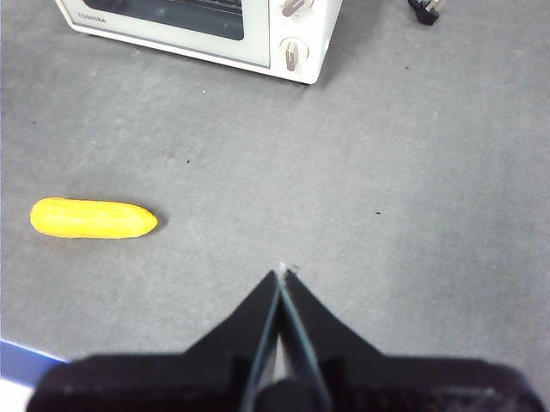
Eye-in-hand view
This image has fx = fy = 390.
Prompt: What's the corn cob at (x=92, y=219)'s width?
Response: About 4.1 cm, judging by the image.

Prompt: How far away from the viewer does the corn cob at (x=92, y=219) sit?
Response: The camera is 42.1 cm from the corn cob at (x=92, y=219).

